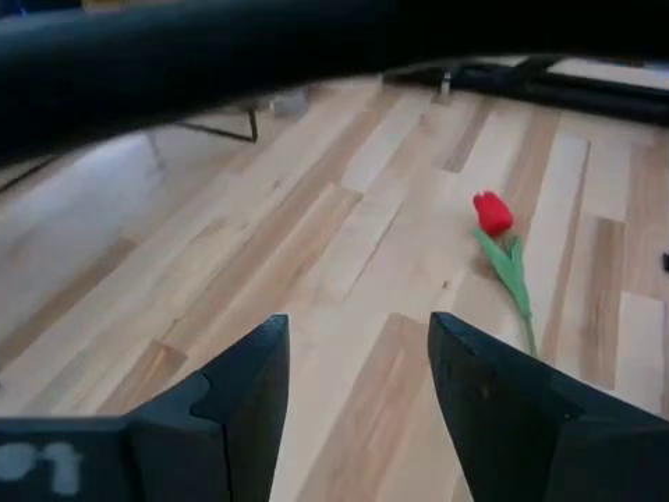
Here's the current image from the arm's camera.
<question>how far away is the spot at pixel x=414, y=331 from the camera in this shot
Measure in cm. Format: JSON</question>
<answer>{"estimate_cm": 38.3}</answer>
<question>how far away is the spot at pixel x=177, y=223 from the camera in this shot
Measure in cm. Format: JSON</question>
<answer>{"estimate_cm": 48.4}</answer>
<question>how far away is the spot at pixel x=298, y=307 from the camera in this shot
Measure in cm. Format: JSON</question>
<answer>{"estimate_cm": 40.1}</answer>
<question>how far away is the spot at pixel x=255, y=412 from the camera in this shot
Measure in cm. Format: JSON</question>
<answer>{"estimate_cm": 7.2}</answer>
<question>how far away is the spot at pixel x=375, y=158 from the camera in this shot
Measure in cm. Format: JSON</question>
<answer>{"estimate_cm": 56.6}</answer>
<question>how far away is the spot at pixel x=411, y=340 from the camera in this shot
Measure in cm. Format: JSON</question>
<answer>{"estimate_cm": 37.6}</answer>
